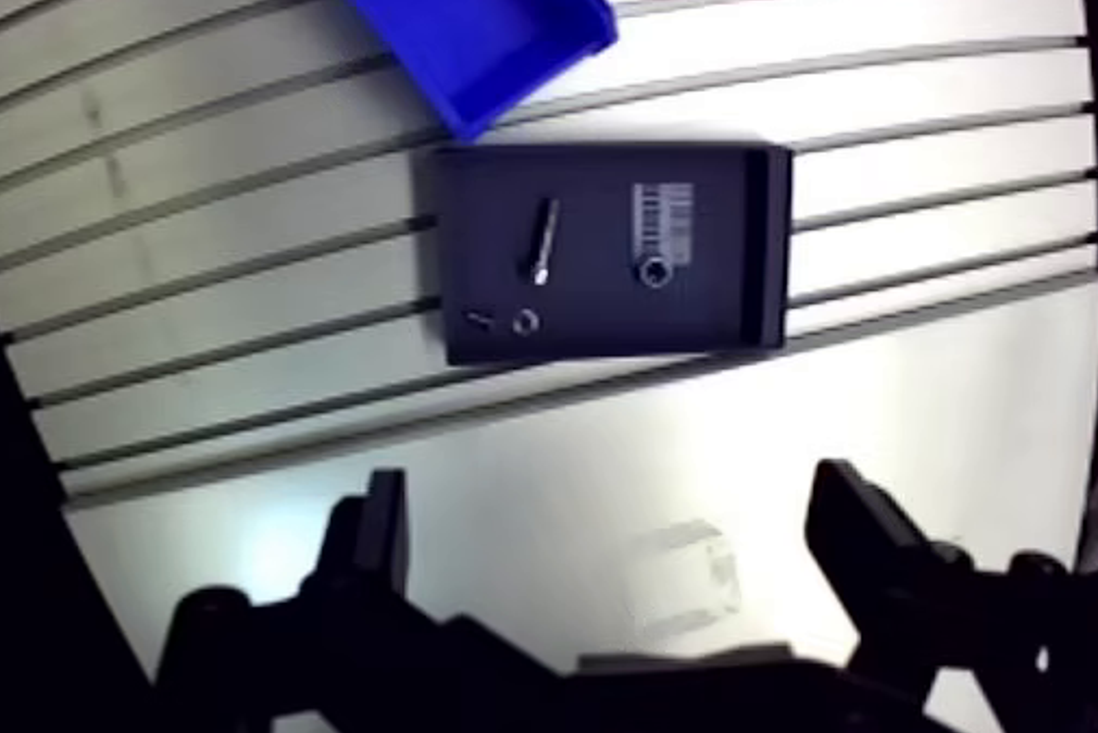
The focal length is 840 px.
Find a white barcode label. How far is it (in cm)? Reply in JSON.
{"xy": [659, 196], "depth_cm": 47.8}
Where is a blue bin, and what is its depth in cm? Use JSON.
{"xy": [488, 33], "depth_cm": 44.7}
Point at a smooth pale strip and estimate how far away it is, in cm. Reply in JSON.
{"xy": [255, 225], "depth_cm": 48.8}
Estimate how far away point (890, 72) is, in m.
0.453
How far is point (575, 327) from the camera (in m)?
0.509
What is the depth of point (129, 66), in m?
0.446
